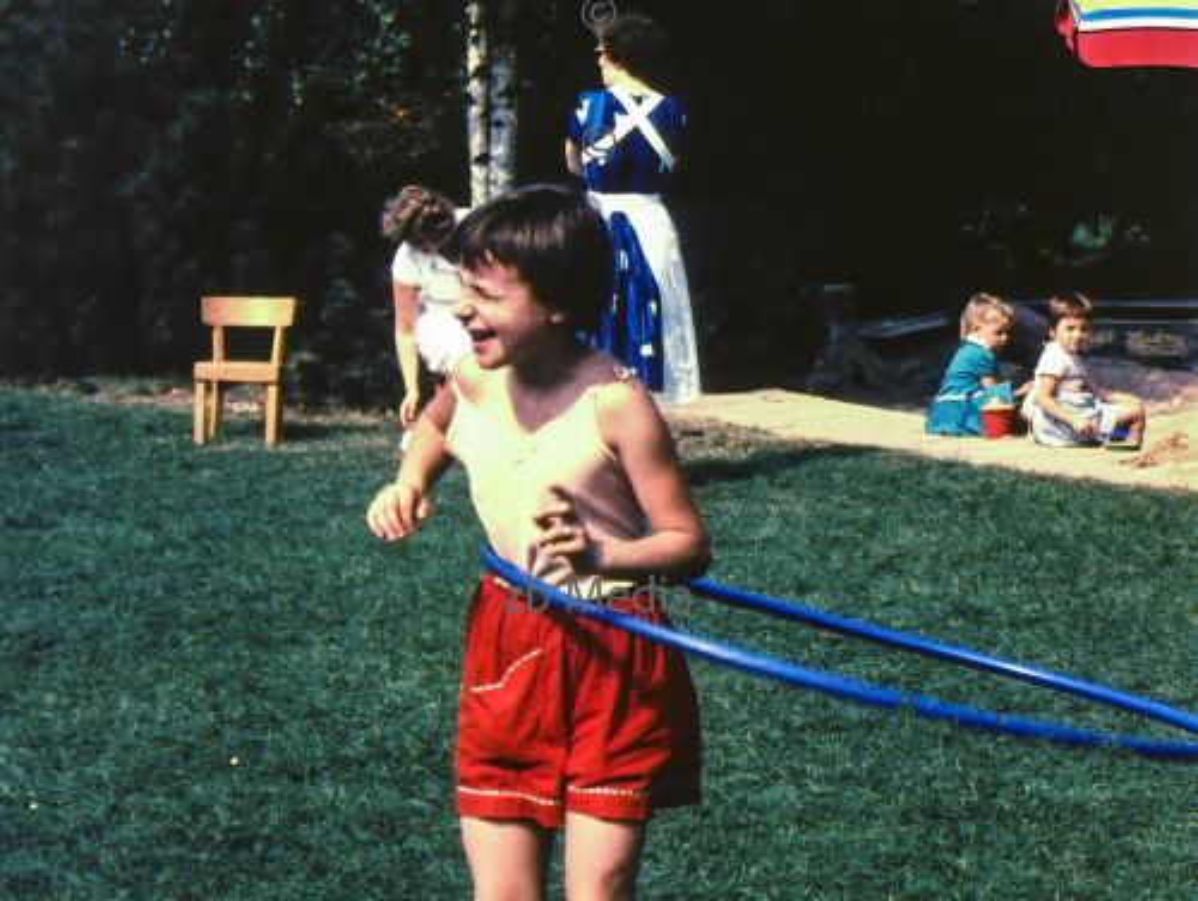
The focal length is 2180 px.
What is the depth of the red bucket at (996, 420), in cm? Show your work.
Opposite edges: (998, 401), (998, 438)
Physical span ~ 19.7 cm
Span in pixels = 438 - 401 = 37 px
Depth = focal length * physical span / span in pixels = 2180 * 19.7 / 37 = 1160.7 cm
